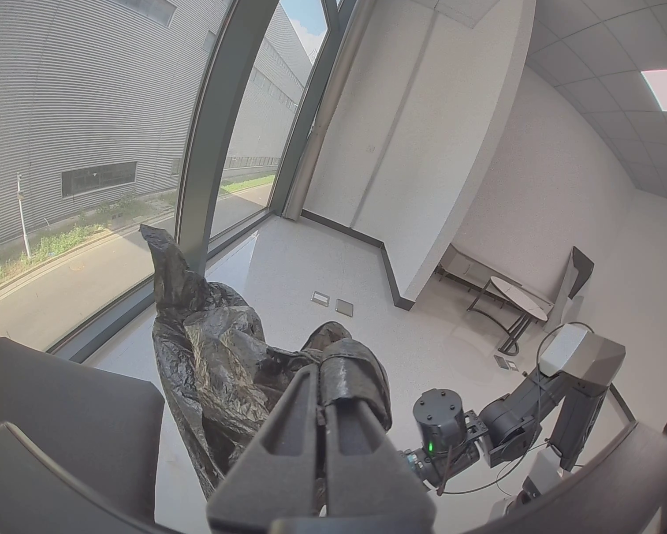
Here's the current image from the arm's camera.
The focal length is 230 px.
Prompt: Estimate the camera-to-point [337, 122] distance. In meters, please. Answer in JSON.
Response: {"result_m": 2.21}

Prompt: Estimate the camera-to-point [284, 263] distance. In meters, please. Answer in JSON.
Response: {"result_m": 1.64}

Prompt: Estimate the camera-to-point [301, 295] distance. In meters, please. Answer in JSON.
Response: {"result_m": 1.41}

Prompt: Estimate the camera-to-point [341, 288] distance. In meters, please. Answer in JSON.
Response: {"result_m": 1.68}

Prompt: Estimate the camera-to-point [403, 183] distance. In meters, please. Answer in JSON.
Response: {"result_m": 2.46}

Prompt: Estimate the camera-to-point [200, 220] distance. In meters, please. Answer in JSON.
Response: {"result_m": 0.95}

